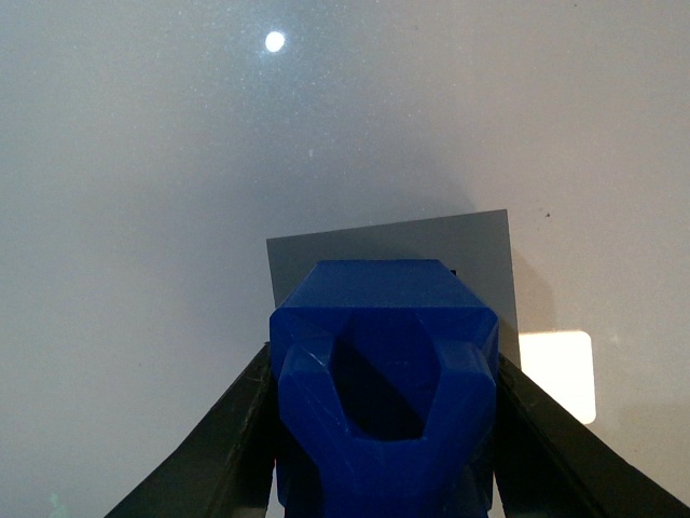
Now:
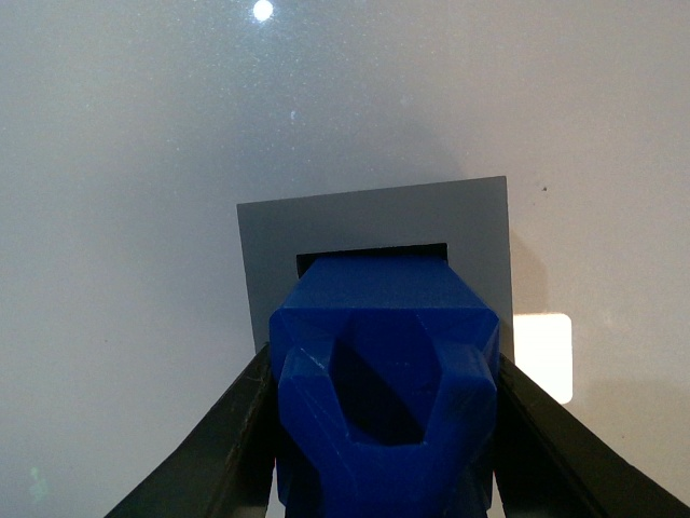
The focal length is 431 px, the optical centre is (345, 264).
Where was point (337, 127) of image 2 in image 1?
[351, 159]
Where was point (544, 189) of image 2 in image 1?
[548, 215]
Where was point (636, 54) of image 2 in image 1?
[630, 86]
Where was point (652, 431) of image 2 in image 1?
[663, 445]
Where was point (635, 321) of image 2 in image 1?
[641, 337]
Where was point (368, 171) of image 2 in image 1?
[380, 199]
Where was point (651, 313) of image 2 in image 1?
[656, 330]
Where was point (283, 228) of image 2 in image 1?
[306, 259]
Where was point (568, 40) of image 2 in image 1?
[566, 74]
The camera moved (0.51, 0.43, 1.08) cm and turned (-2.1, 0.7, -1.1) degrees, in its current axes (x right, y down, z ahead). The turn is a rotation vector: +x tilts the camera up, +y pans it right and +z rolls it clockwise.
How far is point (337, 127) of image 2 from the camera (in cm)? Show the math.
In image 1: (351, 159)
Lens distortion: small
With the camera's turn undone = (351, 159) rotated by (2.1, -0.7, 1.1) degrees = (348, 142)
Parallax in y = 142 − 127 = 15 px
Pixels from centre = 142 − 264 = -122 px
Depth = (focal length × move down − pixels from centre × move ahead) ÷ parallax = (431 × 0.43 − (-122) × 1.08) ÷ 15 = (185.33 − (-131.76)) ÷ 15 = 317.09 ÷ 15 = 21.1 cm
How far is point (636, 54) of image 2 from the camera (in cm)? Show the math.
In image 1: (630, 86)
Lens distortion: small
With the camera's turn undone = (630, 86) rotated by (2.1, -0.7, 1.1) degrees = (630, 74)
Parallax in y = 74 − 54 = 20 px
Pixels from centre = 74 − 264 = -190 px
Depth = (focal length × move down − pixels from centre × move ahead) ÷ parallax = (431 × 0.43 − (-190) × 1.08) ÷ 20 = (185.33 − (-205.2)) ÷ 20 = 390.53 ÷ 20 = 19.5 cm
